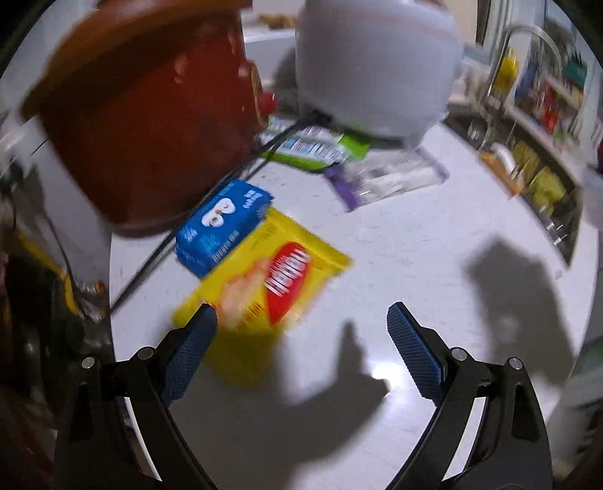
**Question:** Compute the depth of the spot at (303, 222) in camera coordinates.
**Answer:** It's 19.6 centimeters away.

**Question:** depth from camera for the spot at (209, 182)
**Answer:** Around 19.1 centimeters.

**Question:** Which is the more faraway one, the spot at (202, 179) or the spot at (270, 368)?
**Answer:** The spot at (202, 179) is the more distant one.

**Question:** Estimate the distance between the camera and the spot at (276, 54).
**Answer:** It's about 26.9 centimeters away.

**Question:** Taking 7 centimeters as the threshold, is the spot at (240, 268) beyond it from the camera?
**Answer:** Yes

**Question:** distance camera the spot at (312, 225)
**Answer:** I'd estimate 19.4 centimeters.

